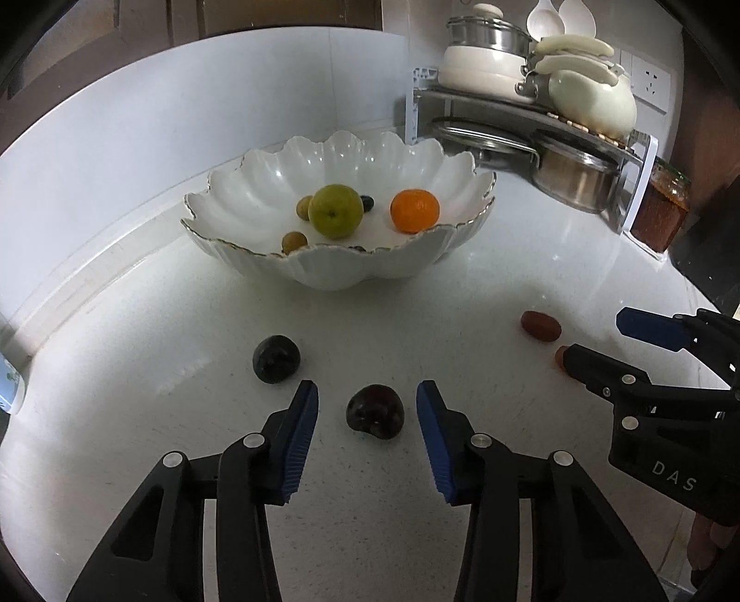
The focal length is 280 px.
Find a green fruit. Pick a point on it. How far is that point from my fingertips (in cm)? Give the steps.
Where the fingertips would meet: at (366, 387), depth ≈ 13.1 cm
Green fruit: at (335, 212), depth ≈ 22.4 cm
Forward = object depth − fingertip depth = 22.4 − 13.1 = 9.3 cm
Right of the fingertips ≈ -2.6 cm
Down from the fingertips ≈ -11.8 cm
Distance = √(forward² + right² + down²) = √(9.3² + (-2.6)² + (-11.8)²) = 15.2 cm
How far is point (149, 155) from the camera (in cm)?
22.4
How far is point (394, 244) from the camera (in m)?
0.24
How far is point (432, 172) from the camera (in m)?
0.29
